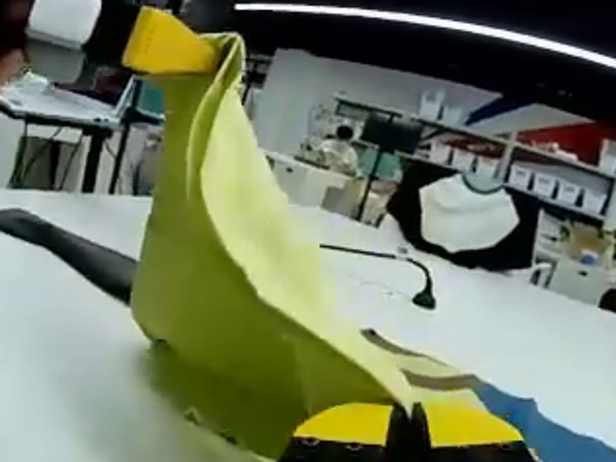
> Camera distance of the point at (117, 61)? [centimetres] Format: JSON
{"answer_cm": 15.7}
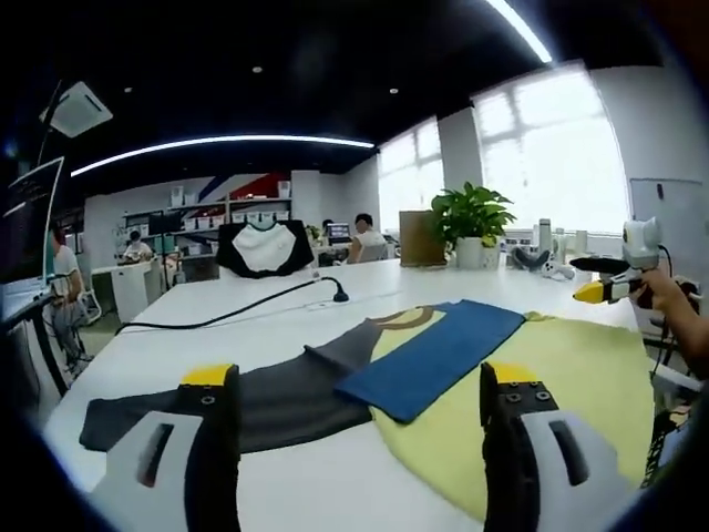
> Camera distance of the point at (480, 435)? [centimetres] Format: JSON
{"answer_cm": 12.6}
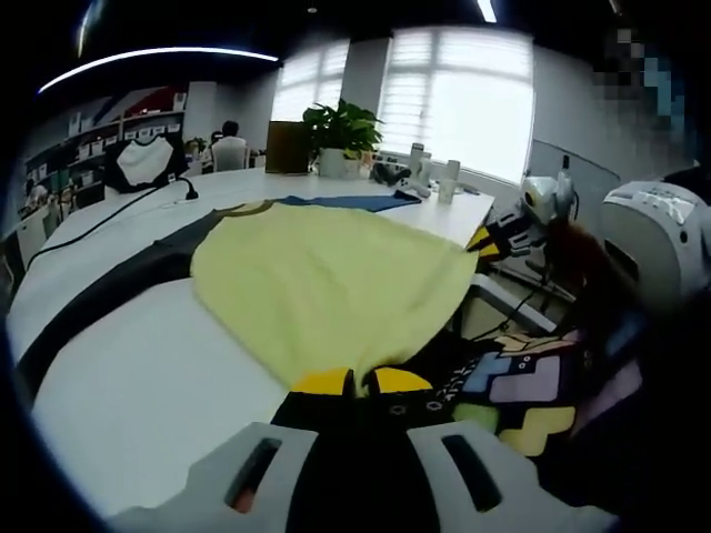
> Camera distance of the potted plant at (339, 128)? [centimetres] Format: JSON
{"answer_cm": 87.1}
